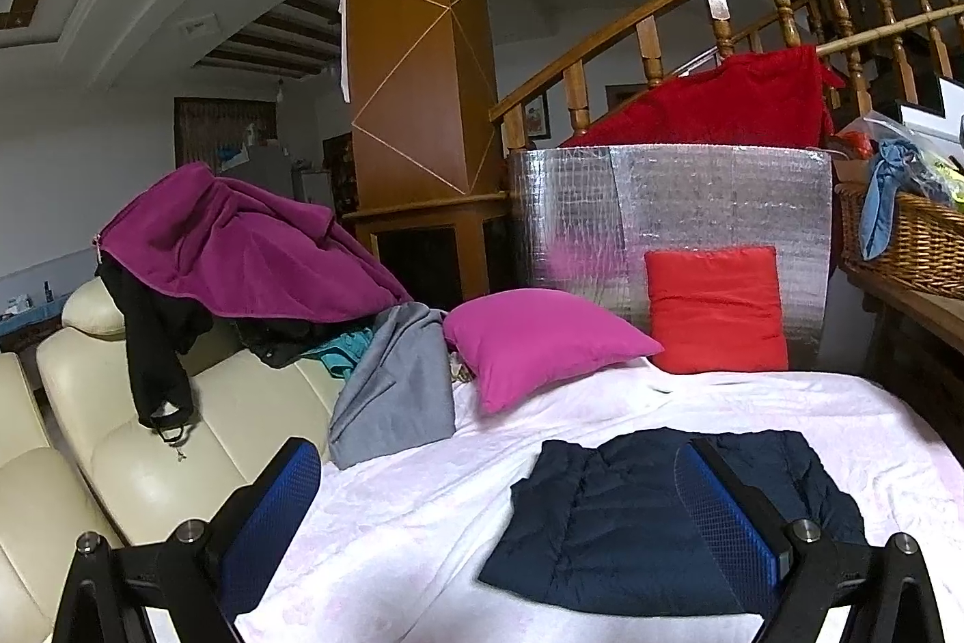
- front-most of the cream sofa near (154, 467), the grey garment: cream sofa
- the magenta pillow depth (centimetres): 81.5
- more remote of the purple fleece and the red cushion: red cushion
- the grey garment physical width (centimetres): 23.8
